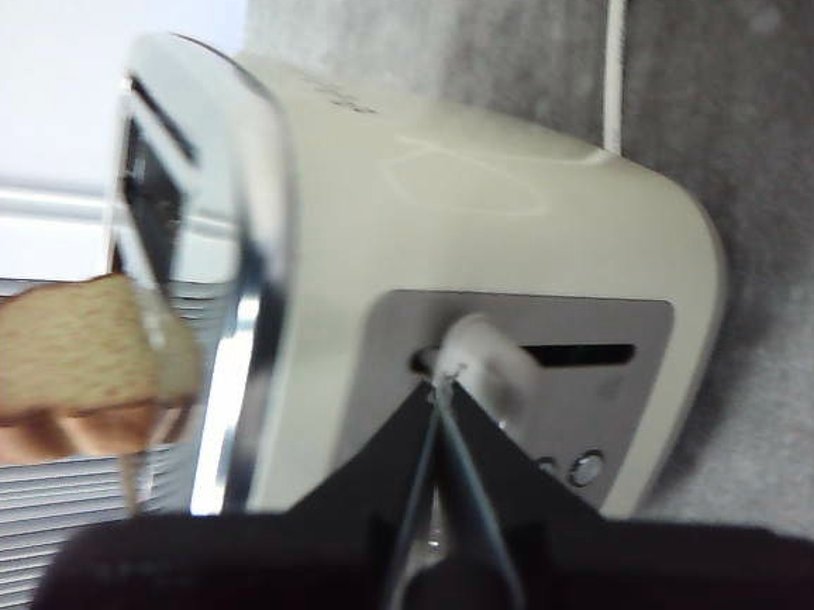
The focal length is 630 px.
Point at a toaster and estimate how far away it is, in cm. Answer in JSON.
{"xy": [321, 221], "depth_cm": 13.8}
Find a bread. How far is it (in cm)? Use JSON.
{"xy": [93, 359], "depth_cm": 21.2}
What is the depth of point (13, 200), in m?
1.158
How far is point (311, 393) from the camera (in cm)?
14.3
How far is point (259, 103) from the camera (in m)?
0.153
